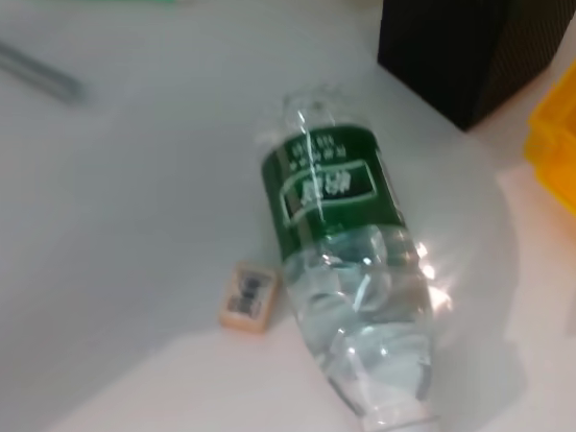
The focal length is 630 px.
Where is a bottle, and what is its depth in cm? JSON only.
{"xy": [345, 266], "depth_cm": 26.2}
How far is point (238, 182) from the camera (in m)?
0.347
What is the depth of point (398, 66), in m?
0.361
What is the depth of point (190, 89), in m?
0.381
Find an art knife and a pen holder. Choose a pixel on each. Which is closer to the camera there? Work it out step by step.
Art knife: at (17, 57), depth ≈ 39.5 cm
Pen holder: at (486, 26), depth ≈ 28.6 cm
Depths: 28.6 < 39.5
Closer: pen holder
